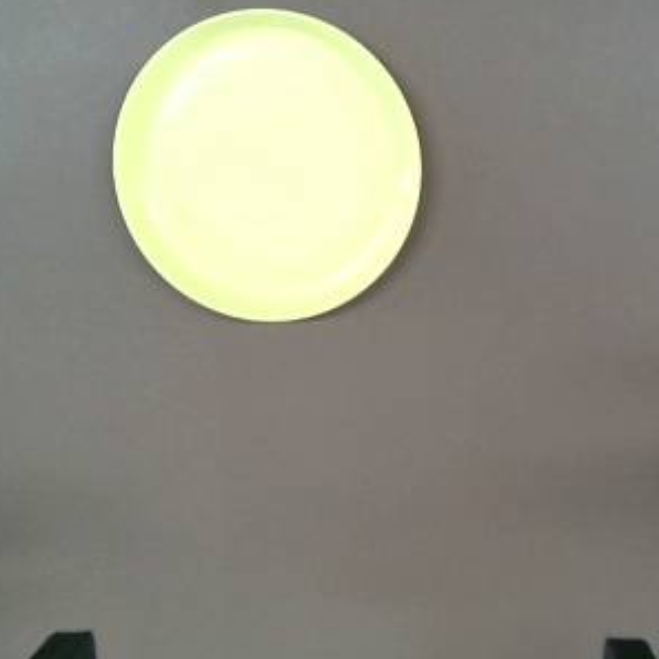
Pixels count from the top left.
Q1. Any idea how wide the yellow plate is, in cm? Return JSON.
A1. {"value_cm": 18.9}

